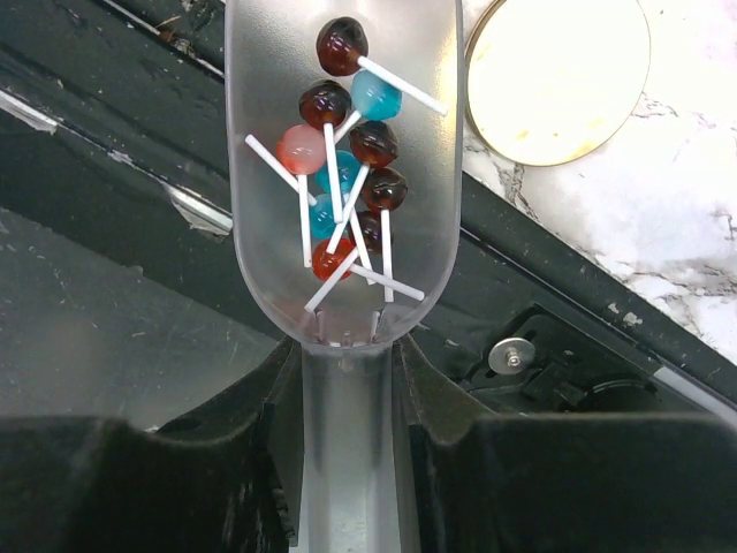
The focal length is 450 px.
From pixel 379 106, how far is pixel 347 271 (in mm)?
46

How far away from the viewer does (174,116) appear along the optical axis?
0.737ft

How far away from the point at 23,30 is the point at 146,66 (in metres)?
0.06

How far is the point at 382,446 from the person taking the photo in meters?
0.13

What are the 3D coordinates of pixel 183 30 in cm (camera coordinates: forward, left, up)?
(20.9, 8.8, 11.7)

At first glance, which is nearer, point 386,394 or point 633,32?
point 386,394

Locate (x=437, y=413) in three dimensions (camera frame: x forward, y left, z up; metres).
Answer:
(0.079, -0.011, -0.023)

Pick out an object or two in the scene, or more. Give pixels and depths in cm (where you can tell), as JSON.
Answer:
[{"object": "clear plastic scoop", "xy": [346, 173]}, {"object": "round gold lid", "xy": [559, 75], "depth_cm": 20.4}]

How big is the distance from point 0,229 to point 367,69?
24.9 centimetres

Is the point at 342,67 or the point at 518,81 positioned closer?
the point at 342,67

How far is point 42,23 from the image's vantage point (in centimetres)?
20.4

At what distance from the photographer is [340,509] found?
125mm

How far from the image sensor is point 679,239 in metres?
0.26

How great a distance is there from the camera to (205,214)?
24.8 centimetres

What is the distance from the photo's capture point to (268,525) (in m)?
0.07

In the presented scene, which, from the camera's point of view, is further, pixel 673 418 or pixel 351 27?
pixel 351 27

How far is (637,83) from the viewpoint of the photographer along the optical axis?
20.4cm

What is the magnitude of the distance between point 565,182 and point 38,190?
28.3cm
